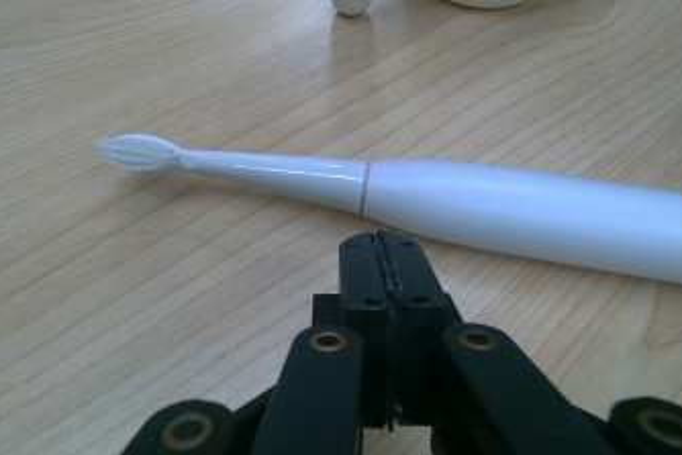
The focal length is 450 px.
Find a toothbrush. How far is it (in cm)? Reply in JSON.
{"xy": [527, 209], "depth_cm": 11.9}
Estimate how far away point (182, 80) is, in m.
0.168
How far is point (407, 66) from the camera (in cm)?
17.1
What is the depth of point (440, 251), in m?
0.136
